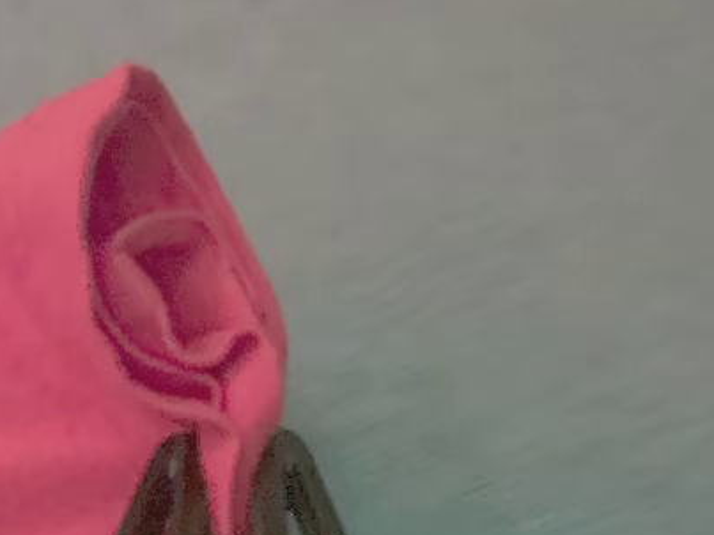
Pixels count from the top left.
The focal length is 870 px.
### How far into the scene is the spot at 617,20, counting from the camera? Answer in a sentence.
Looking through the camera, the spot at 617,20 is about 9.6 inches away.

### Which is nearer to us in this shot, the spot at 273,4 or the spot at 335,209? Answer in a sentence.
Of the spot at 335,209 and the spot at 273,4, the one nearer the lens is the spot at 335,209.

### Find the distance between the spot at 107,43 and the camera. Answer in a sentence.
The distance from the camera to the spot at 107,43 is 8.5 inches.

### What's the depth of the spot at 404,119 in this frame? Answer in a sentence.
Seen from the camera, the spot at 404,119 lies at a depth of 8.2 inches.

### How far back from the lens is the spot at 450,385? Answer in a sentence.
In this image, the depth of the spot at 450,385 is roughly 6.3 inches.

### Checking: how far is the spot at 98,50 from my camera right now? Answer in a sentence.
The photo places the spot at 98,50 at a depth of 8.4 inches.

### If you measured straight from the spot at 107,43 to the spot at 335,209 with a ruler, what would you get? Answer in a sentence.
The direct distance between the spot at 107,43 and the spot at 335,209 works out to 3.1 inches.

